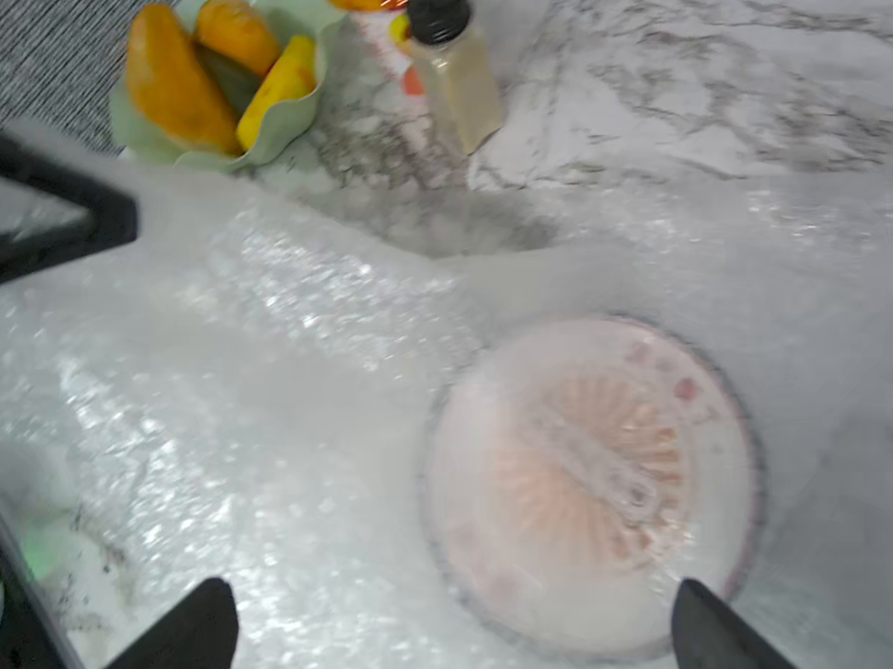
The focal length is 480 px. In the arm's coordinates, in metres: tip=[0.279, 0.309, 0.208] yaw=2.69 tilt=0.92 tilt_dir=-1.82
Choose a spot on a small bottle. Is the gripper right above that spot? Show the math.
Small bottle: pixel (450, 57)
Going straight down, the gripper lands at: (547, 593)
Gap right in the picture ≈ -0.034 m
Gap up in the picture ≈ 0.301 m
Picture right, in the arm's axes = (cos(yaw), sin(yaw)) = (cos(2.69), sin(2.69)) = (-0.900, 0.436)
Picture up, in the arm's axes = (-sin(yaw), cos(yaw)) = (-0.436, -0.900)
Move = gap right × picture right + gap up × picture up = -0.034 × (-0.900, 0.436) + 0.301 × (-0.436, -0.900) = (-0.101, -0.286) m
Target = tip + move = (0.279, 0.309) + (-0.101, -0.286) = (0.178, 0.023) m
Length of the move = √((-0.101)² + (-0.286)²) = 0.303 m
Lined up (within 0.02 m)? 0.303 ≥ 0.02, so no
